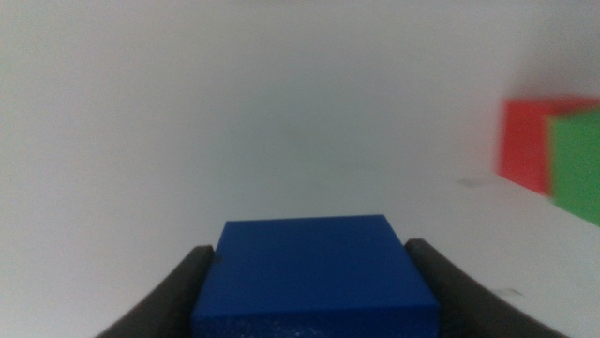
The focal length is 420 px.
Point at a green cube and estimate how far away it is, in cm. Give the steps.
Location: (574, 130)
Edges: (574, 115), (574, 213)
Size in pixels = 213 - 115 = 98 px
True size ≈ 4.9 cm
Distance from the camera = focal length × true size / size in pixels = 420 × 4.9 / 98 = 21.0 cm
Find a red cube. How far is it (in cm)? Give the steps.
Location: (523, 165)
Edges: (510, 179), (555, 97)
Size in pixels = √((555 - 510)² + (179 - 97)²) = 94 px
True size ≈ 5.6 cm
Distance from the camera = focal length × true size / size in pixels = 420 × 5.6 / 94 = 25.0 cm
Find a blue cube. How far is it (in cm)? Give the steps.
Location: (313, 277)
Edges: (207, 276), (420, 276)
Size in pixels = 420 - 207 = 213 px
True size ≈ 5.1 cm
Distance from the camera = focal length × true size / size in pixels = 420 × 5.1 / 213 = 10.1 cm
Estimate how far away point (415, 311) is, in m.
0.091
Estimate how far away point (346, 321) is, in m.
0.084
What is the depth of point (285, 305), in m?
0.085
